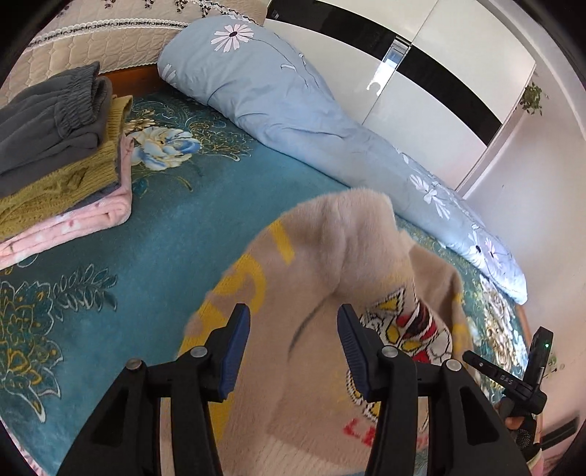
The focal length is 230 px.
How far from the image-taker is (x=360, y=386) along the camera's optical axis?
0.233 ft

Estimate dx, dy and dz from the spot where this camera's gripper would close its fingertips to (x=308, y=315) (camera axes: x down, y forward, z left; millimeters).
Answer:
(39, 123, -20)

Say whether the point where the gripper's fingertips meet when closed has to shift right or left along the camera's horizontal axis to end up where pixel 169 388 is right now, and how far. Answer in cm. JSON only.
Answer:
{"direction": "left", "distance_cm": 4.4}

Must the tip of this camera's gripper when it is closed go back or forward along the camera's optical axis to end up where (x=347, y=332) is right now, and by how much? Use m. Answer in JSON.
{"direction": "back", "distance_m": 0.033}

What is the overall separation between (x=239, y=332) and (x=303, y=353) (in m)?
0.155

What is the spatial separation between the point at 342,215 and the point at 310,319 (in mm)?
125

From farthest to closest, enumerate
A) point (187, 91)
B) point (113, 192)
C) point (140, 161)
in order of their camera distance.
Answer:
point (187, 91) > point (140, 161) > point (113, 192)

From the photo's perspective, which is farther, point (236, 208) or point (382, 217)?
point (236, 208)

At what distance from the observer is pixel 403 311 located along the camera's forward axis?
25.0cm

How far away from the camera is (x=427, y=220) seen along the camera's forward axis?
60.6 cm

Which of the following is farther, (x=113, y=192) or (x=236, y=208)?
(x=236, y=208)

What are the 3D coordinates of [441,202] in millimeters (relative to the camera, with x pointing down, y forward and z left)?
(-194, 729, -589)

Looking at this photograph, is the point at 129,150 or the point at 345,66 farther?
the point at 345,66

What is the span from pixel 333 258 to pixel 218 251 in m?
0.150

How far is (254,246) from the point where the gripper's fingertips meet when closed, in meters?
0.120

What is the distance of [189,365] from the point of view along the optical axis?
67 millimetres

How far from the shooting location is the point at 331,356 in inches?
9.29

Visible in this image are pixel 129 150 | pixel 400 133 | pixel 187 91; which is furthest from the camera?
pixel 400 133

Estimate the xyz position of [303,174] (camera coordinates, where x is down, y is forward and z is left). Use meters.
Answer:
(-0.192, 0.532, -0.029)

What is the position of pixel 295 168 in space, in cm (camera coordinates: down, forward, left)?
(-20.9, 53.9, -0.9)

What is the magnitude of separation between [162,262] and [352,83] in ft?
5.580

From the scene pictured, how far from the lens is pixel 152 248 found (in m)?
0.250

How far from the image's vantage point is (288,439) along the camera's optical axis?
155 millimetres

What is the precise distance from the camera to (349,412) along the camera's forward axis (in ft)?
0.636

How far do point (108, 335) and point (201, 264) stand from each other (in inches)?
5.79

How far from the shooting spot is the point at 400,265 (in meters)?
0.248

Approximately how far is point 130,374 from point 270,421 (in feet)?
0.513
